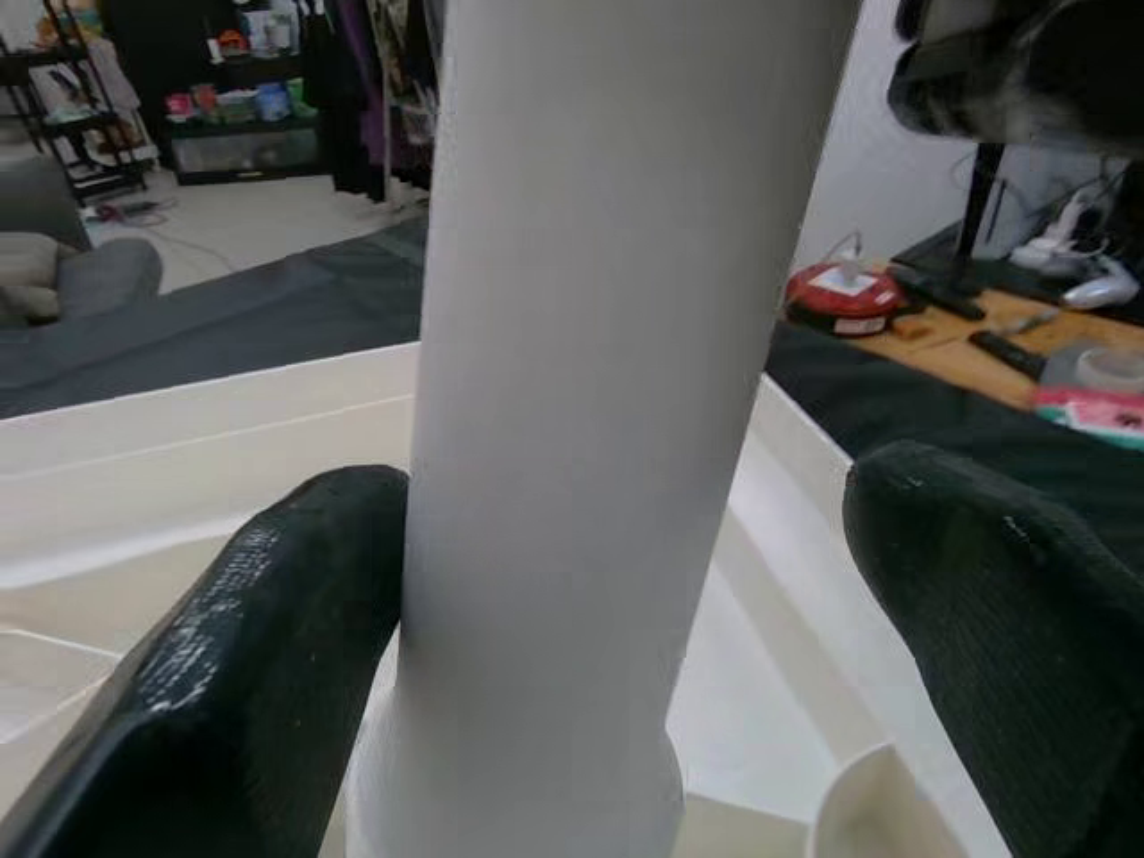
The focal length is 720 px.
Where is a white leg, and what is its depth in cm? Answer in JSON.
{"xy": [633, 142], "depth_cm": 6.4}
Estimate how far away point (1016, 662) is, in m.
0.069
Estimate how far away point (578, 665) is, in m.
0.083
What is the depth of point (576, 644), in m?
0.082
